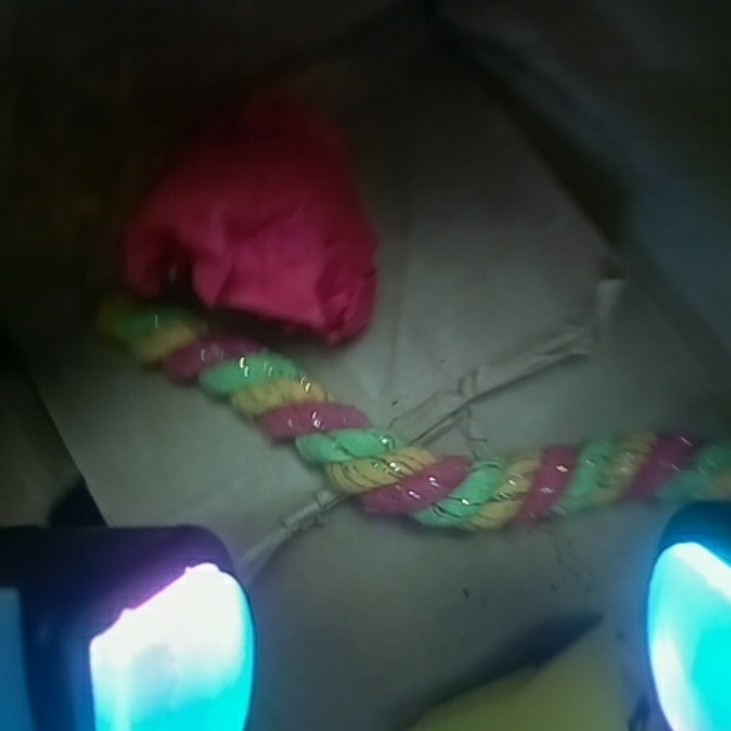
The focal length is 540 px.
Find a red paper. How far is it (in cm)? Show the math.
Position in the image: (257, 235)
Opposite edges: (156, 181), (376, 238)
Apparent span = sqrt((376 - 156)**2 + (238 - 181)**2) = 227 px
Physical span ~ 4.9 cm
Distance from the camera = focal length * physical span / apparent span = 540 * 4.9 / 227 = 11.7 cm
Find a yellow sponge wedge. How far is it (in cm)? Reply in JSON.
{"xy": [526, 704], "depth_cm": 12.4}
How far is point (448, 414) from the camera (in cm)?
14.8
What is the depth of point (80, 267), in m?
0.14
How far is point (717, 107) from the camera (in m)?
0.11
